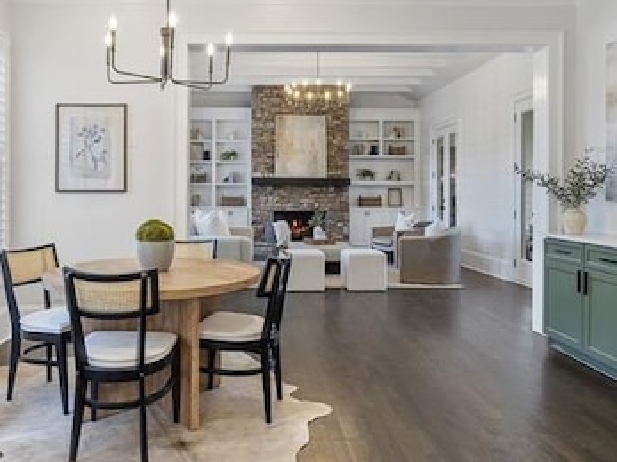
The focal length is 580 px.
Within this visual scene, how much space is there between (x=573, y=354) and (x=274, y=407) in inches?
93.3

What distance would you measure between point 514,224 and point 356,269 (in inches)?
94.0

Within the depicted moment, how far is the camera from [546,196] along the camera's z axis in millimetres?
5106

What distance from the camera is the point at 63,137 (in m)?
4.81

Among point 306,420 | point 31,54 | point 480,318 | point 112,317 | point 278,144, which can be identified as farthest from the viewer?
point 278,144

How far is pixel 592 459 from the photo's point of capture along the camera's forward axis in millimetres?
2822

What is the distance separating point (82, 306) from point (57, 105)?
2.95m

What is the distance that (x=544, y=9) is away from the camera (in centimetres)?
503

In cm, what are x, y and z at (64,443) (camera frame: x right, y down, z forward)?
(-117, 101, 273)

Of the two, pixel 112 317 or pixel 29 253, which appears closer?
pixel 112 317

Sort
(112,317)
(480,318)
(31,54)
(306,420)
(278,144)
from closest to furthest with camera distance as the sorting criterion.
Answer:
(112,317)
(306,420)
(31,54)
(480,318)
(278,144)

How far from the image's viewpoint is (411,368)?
4.10 metres

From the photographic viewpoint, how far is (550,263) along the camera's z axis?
15.2 feet

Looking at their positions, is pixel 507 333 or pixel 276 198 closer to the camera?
pixel 507 333

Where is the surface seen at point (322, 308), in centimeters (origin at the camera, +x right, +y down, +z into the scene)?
(13, 80, 614)

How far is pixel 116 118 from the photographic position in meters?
4.83

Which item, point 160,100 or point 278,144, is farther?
point 278,144

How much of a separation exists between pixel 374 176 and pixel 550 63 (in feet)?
21.5

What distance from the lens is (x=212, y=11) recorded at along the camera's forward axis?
4801mm

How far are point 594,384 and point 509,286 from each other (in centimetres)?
387

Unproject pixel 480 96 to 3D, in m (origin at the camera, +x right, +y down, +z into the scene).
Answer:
(2.59, -2.05, 8.88)

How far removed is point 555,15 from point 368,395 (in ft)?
12.0

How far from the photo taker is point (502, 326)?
17.9ft
